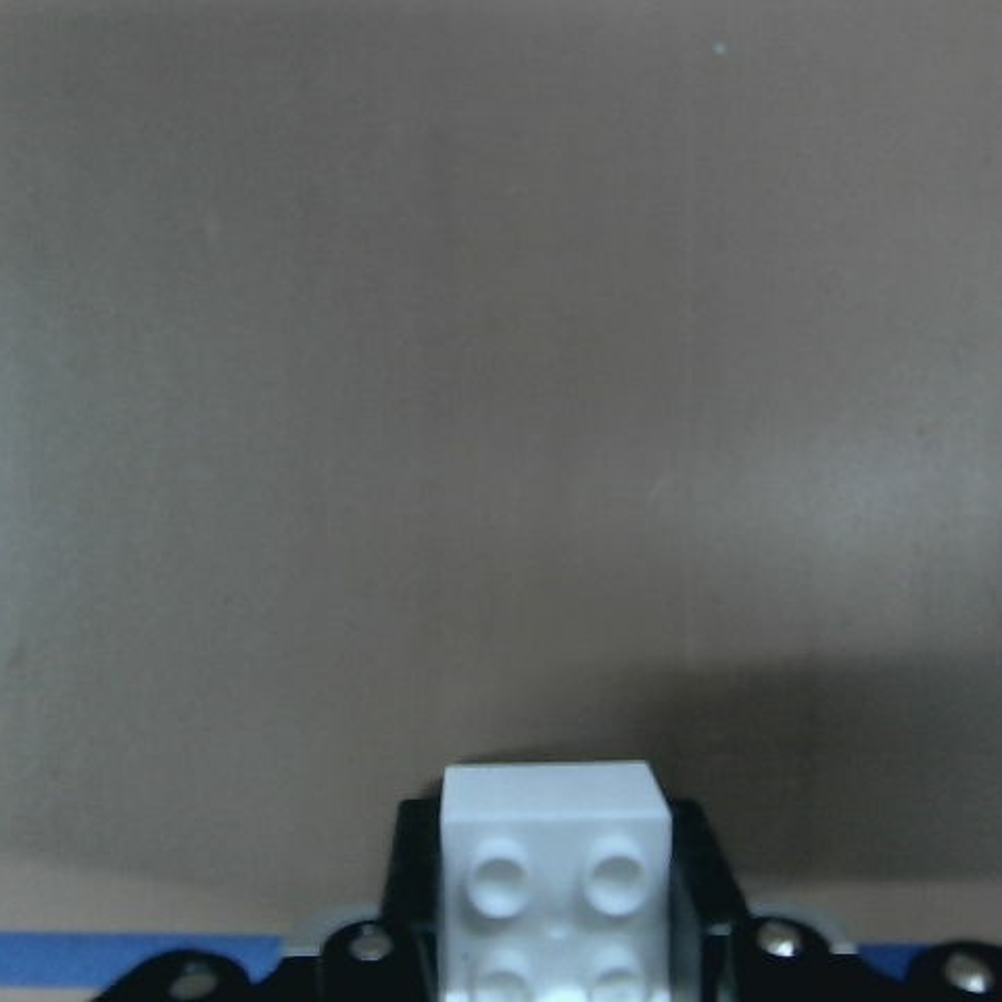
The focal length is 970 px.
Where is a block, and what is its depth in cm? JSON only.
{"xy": [554, 850], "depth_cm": 13.0}
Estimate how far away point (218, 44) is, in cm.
15.2
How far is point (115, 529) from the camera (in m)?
0.16
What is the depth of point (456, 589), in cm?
16.4
